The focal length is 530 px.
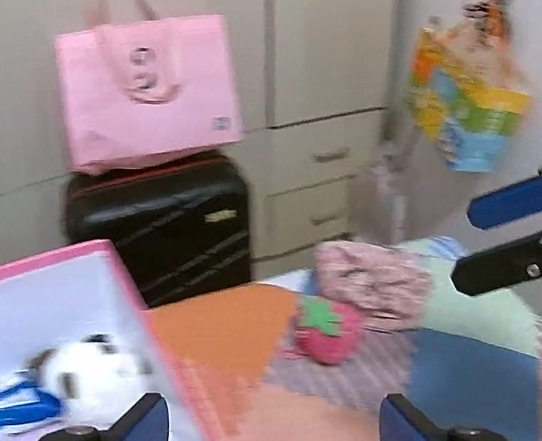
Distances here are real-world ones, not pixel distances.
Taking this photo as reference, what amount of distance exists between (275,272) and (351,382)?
1.043 m

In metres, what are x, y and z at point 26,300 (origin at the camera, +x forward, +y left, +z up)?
(0.382, 0.191, -0.059)

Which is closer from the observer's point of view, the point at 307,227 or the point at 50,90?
the point at 50,90

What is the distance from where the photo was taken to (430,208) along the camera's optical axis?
4.253 ft

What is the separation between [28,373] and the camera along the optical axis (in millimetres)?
377

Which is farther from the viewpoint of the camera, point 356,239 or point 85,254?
point 356,239

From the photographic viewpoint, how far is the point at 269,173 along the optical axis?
1284 mm

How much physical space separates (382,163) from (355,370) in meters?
0.984

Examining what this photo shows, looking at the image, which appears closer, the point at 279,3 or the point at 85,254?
the point at 85,254

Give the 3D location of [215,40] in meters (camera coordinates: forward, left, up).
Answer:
(0.950, 0.101, 0.337)

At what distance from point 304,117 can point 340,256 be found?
80.4 centimetres

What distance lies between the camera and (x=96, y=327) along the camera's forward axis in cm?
42.3

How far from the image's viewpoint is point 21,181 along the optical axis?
3.250 feet

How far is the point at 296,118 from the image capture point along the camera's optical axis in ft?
4.069

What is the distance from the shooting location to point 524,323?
0.480 m

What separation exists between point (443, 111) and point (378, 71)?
1.099 feet

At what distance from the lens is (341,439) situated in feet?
1.220

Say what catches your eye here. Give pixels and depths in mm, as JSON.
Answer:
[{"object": "patchwork mat", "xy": [334, 432], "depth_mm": 377}, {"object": "crumpled pink floral cloth", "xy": [374, 279], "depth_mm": 489}, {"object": "red strawberry plush", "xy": [329, 327], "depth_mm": 426}]
